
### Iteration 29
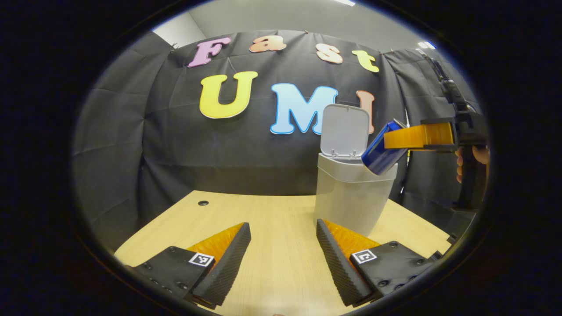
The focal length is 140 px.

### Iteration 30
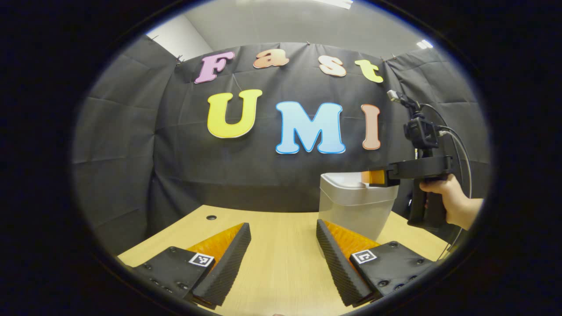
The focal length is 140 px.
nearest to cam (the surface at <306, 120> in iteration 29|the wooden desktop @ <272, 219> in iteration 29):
The wooden desktop @ <272, 219> in iteration 29.
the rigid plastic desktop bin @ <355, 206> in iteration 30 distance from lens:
30.9cm.
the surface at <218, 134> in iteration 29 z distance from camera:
69.5cm.
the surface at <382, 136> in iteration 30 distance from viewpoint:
73.2cm.
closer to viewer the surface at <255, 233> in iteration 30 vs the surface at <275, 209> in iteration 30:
The surface at <255, 233> in iteration 30.
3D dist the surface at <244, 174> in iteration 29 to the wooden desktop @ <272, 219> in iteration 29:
33.5cm.
